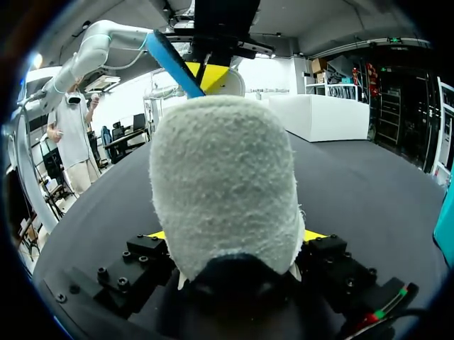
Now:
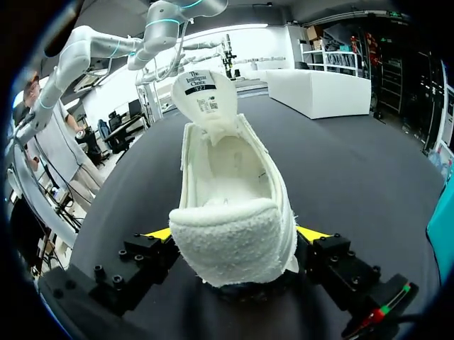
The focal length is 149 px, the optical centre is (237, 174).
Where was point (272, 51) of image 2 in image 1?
[276, 82]
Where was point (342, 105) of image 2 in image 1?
[340, 130]
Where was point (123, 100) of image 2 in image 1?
[129, 113]
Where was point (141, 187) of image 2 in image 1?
[131, 188]
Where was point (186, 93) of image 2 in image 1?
moved
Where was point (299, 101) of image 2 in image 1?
[299, 125]
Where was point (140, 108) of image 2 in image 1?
[144, 123]
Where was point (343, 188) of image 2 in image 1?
[343, 200]
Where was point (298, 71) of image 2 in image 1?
[299, 96]
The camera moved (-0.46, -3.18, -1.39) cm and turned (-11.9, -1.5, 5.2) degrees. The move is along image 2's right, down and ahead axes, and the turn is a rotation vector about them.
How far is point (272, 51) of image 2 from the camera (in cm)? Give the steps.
In image 1: (276, 82)
Lens distortion: too large to triangulate
Estimated depth ≈ 321.8 cm
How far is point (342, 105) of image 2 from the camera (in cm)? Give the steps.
In image 1: (340, 130)
Lens distortion: too large to triangulate
Estimated depth ≈ 34.4 cm
